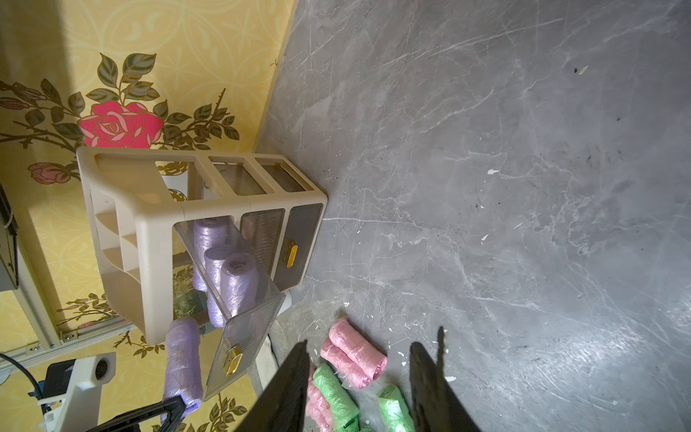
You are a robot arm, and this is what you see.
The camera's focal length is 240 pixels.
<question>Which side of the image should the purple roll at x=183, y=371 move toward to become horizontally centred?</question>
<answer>right</answer>
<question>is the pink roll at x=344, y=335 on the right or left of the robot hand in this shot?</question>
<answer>left</answer>
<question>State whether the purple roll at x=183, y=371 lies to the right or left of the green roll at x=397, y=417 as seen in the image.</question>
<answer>left</answer>
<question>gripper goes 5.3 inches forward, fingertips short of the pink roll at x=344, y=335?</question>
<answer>yes</answer>
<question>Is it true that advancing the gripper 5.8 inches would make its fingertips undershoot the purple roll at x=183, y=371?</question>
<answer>no</answer>
